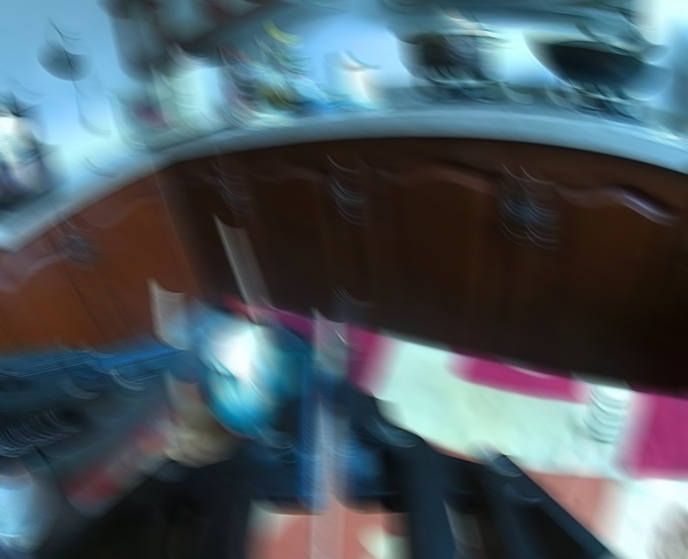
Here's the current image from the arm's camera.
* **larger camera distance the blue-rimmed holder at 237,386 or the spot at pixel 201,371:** the spot at pixel 201,371
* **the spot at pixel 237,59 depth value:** 106.6cm
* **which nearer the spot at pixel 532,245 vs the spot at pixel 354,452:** the spot at pixel 354,452
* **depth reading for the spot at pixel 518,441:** 32.1cm
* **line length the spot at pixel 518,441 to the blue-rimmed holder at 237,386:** 32.2cm
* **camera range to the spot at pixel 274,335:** 36.2cm
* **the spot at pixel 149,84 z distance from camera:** 113.2cm
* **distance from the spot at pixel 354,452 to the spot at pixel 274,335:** 29.8cm
